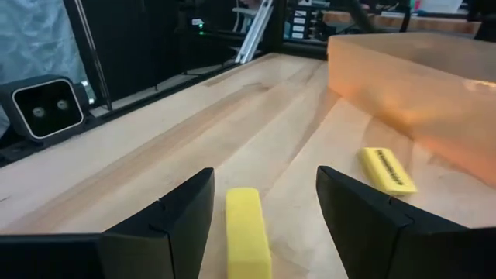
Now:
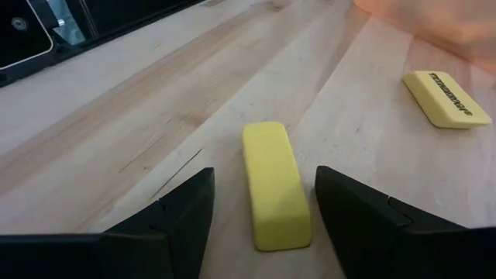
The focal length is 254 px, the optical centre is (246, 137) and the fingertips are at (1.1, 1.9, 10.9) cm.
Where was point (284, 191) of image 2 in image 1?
[253, 241]
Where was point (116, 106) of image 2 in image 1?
[128, 170]
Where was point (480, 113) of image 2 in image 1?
[409, 183]
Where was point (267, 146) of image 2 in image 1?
[243, 206]
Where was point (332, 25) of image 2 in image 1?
[307, 106]
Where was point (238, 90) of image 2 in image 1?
[225, 160]
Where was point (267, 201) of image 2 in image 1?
[239, 249]
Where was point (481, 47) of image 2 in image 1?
[418, 129]
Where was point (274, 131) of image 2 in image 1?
[250, 194]
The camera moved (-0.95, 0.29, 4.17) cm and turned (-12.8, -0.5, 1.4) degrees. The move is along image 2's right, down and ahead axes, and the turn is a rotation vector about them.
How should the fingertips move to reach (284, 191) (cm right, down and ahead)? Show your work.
Same point in image 1: (253, 241)
Lens distortion: small
Without the rotation = (253, 241) rotated by (12.8, 0.5, -1.4) degrees = (256, 179)
Disparity in x = 256 - 284 = -28 px
Pixels from centre = 256 - 246 = 10 px
Depth = (focal length * move right - pixels from centre * move ahead) / disparity = (254 * (-0.95) - 10 * 4.17) / (-28) = (-241.3 - 41.7) / (-28) = -283 / (-28) = 10.1 cm
Right of the camera = (x - centre x) * depth / focal length = (284 - 246) * 10.1 / 254 = 1.5 cm
Down from the camera = (y - centre y) * depth / focal length = (191 - 137) * 10.1 / 254 = 2.1 cm
Offset = (right, down, depth) - fingertips = (1.5, 2.1, 10.1) - (1.1, 1.9, 10.9) = (0.4, 0.2, -0.8) cm
Between the fingers? yes
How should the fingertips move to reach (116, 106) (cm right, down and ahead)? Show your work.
Same point in image 1: (128, 170)
Lens distortion: small
Without the rotation = (128, 170) rotated by (12.8, 0.5, -1.4) degrees = (131, 116)
Disparity in x = 131 - 116 = 15 px
Pixels from centre = 131 - 246 = -115 px
Depth = (focal length * move right - pixels from centre * move ahead) / disparity = (254 * (-0.95) - (-115) * 4.17) / 15 = (-241.3 - (-479.55)) / 15 = 238.25 / 15 = 15.9 cm
Right of the camera = (x - centre x) * depth / focal length = (116 - 246) * 15.9 / 254 = -8.1 cm
Down from the camera = (y - centre y) * depth / focal length = (106 - 137) * 15.9 / 254 = -1.9 cm
Offset = (right, down, depth) - fingertips = (-8.1, -1.9, 15.9) - (1.1, 1.9, 10.9) = (-9.2, -3.8, 5.0) cm
Between the fingers? no
